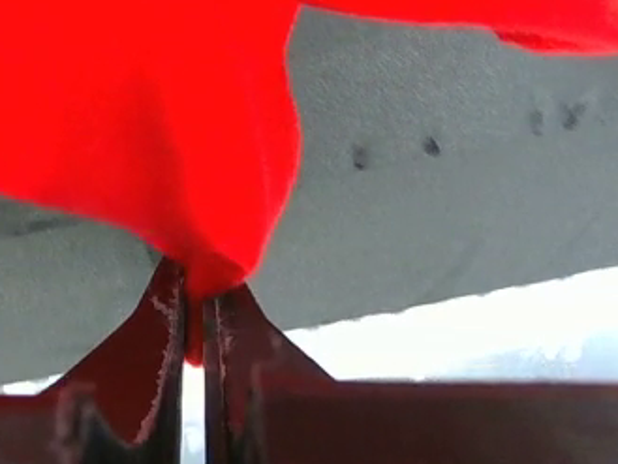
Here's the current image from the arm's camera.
How far is pixel (581, 147) beyond pixel (436, 19) as seen from the camera, in mm? Return JSON. -> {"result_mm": 37}
What distance is there between pixel (269, 224) and pixel (581, 147), in mm? Return JSON. -> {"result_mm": 71}
depth of pixel (335, 232)
Measure in mm. Return JSON. -> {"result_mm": 163}
depth of pixel (269, 224)
Measure in mm. Return JSON. -> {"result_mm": 150}
How far is pixel (6, 333) from me, looking through this camera, in mm? Return JSON. -> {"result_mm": 155}
